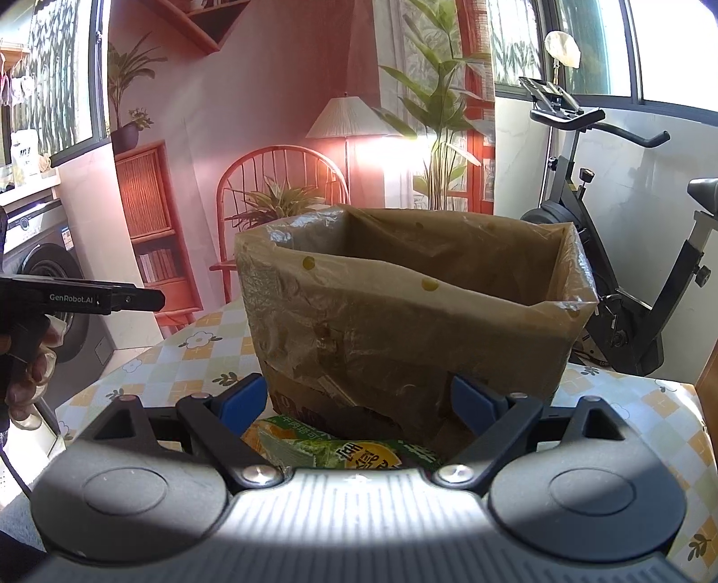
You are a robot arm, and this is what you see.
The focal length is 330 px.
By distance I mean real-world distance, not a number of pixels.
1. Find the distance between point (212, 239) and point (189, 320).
About 12.4 inches.
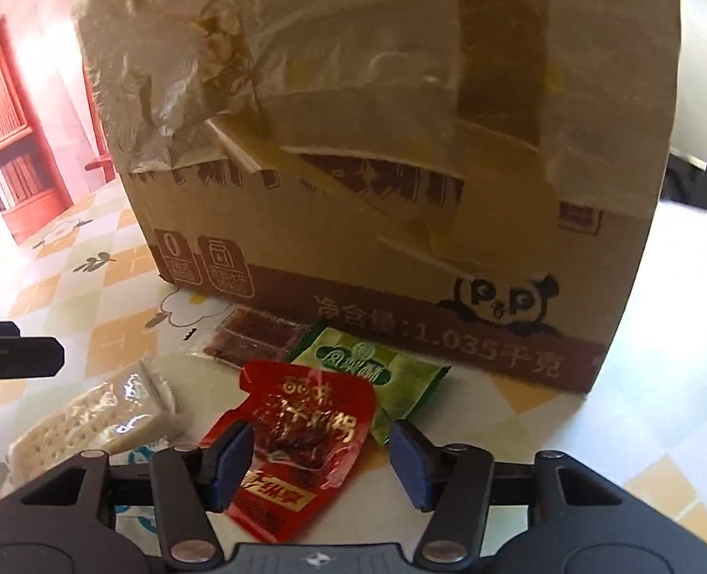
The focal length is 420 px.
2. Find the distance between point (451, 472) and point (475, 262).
About 4.1 inches.
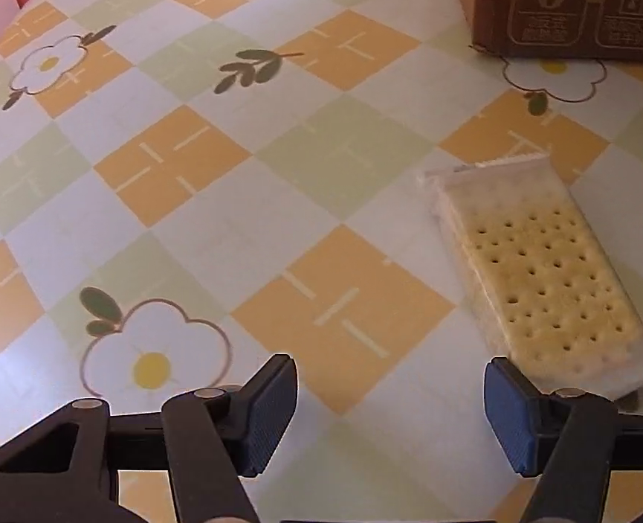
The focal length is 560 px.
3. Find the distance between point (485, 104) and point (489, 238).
About 3.5 inches.
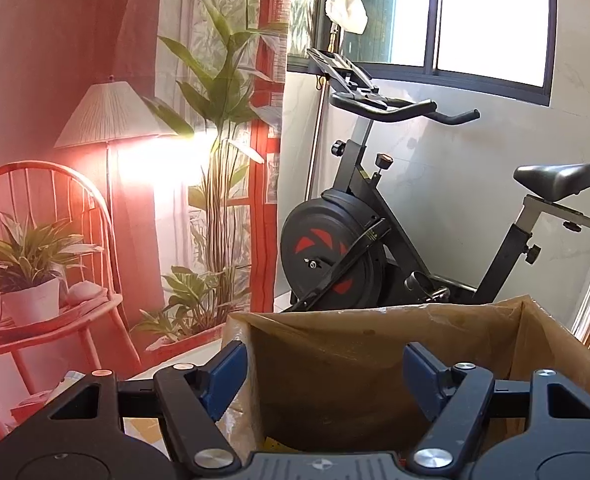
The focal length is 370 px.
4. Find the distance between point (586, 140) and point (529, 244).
About 16.3 inches.
